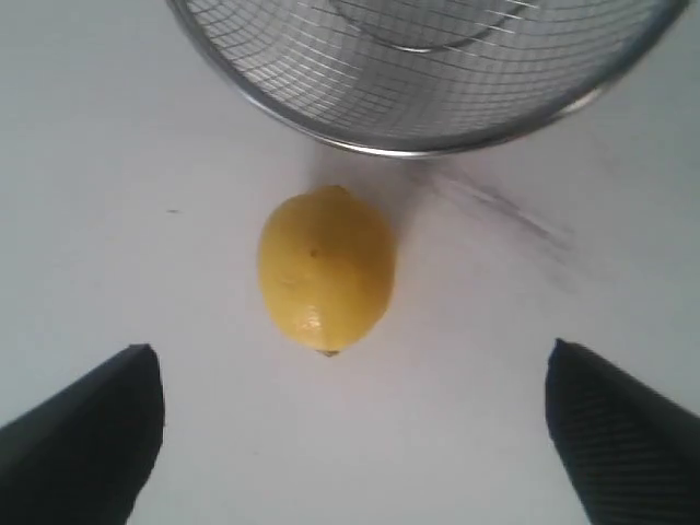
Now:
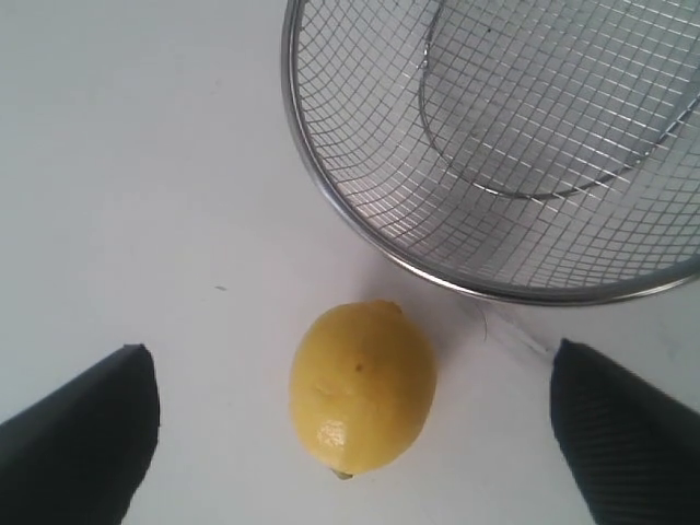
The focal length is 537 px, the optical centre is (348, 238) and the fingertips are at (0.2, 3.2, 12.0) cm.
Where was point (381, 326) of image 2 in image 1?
[325, 211]
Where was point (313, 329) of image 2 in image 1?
[266, 228]
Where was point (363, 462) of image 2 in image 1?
[342, 336]
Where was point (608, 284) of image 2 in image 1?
[533, 113]
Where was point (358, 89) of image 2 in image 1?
out of view
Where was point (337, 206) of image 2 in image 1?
[250, 97]
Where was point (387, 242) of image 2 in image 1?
[309, 123]
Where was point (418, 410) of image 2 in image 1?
[382, 278]
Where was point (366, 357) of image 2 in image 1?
[317, 242]
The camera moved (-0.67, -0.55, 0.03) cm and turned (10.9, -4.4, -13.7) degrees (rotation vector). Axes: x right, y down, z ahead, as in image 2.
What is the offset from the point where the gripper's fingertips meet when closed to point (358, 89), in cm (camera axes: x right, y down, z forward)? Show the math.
Match in image 1: out of view, so can't triangulate
Depth ≈ 25.9 cm
Right of the camera = (x - centre x) · depth / focal length = (358 - 348) · 25.9 / 537 = 0.5 cm
Down from the camera = (y - centre y) · depth / focal length = (89 - 238) · 25.9 / 537 = -7.2 cm
Offset = (right, down, depth) - fingertips = (0.5, -7.2, 25.9) - (0.2, 3.2, 12.0) = (0.3, -10.4, 13.9) cm
Would closing now pinch that exact spot? no
